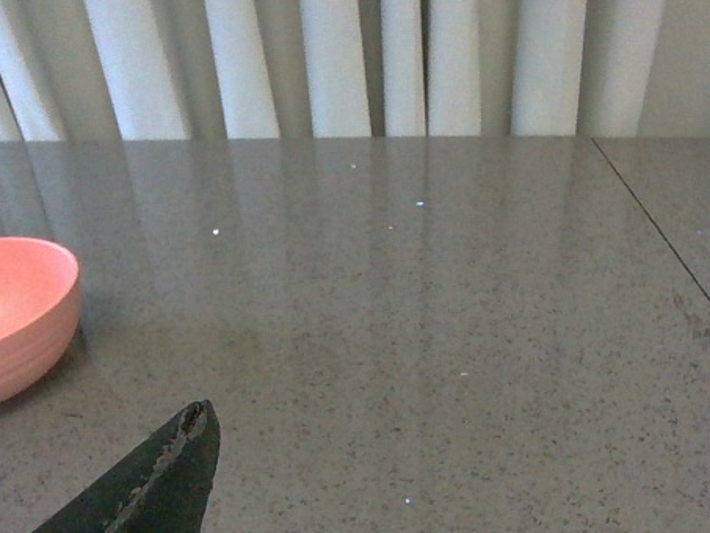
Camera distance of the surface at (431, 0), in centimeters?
Somewhere near 64 cm.
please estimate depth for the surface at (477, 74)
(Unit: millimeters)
Close to 677 mm.
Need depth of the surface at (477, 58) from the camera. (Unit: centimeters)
Looks like 67 cm.
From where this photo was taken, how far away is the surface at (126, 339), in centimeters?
Roughly 39 cm from the viewpoint.
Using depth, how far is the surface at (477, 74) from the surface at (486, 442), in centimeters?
The distance is about 49 cm.
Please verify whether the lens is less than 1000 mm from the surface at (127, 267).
yes
